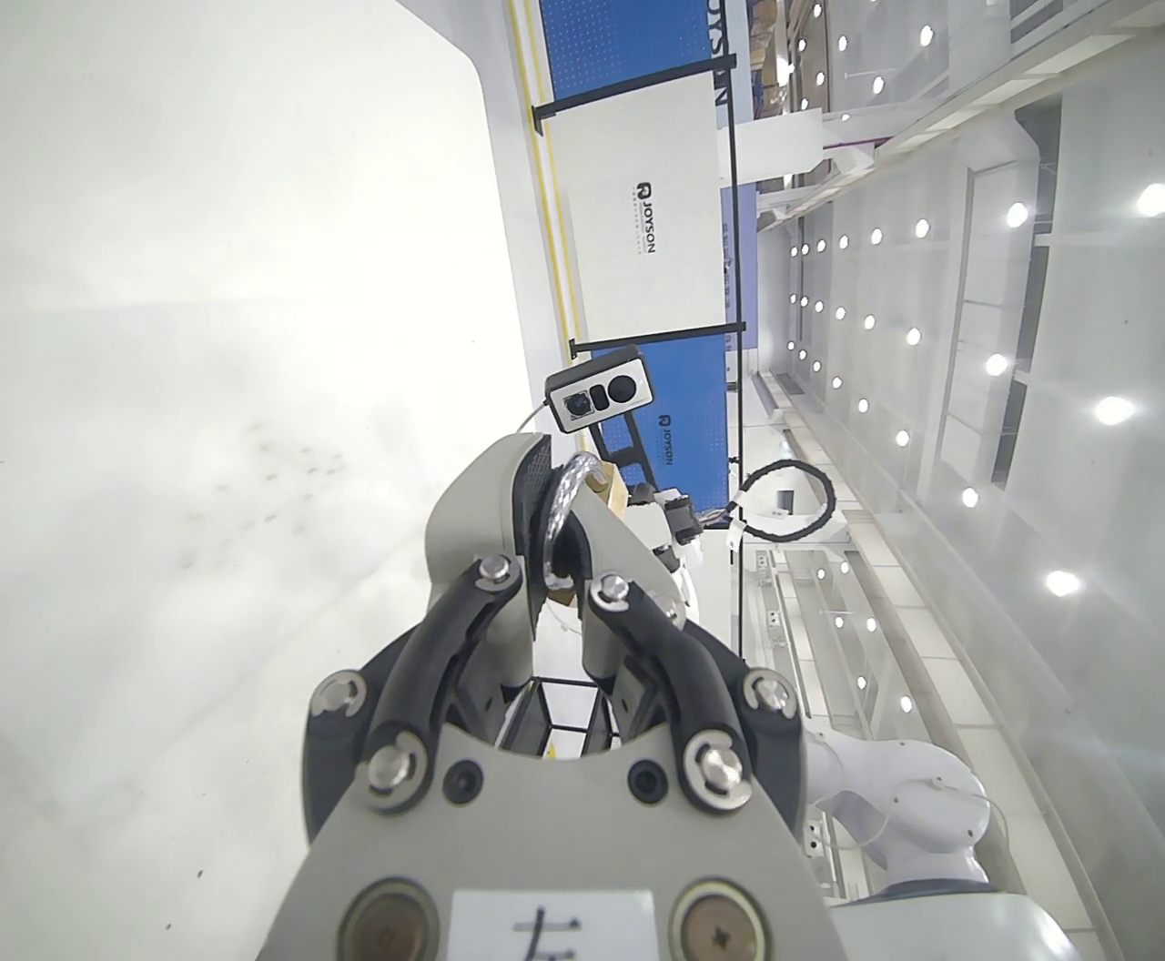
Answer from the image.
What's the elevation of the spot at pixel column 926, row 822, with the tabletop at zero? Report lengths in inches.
19.1
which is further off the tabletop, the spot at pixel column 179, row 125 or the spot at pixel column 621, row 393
spot at pixel column 621, row 393
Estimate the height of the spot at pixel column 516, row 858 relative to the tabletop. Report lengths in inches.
9.0
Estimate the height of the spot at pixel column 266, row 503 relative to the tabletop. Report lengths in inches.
0.0
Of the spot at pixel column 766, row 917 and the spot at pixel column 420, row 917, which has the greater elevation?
spot at pixel column 766, row 917
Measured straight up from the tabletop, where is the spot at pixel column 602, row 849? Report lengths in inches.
9.4
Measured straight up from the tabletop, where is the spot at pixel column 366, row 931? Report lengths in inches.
8.4
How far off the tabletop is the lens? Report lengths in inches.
9.8
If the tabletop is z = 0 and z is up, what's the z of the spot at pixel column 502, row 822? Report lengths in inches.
8.9
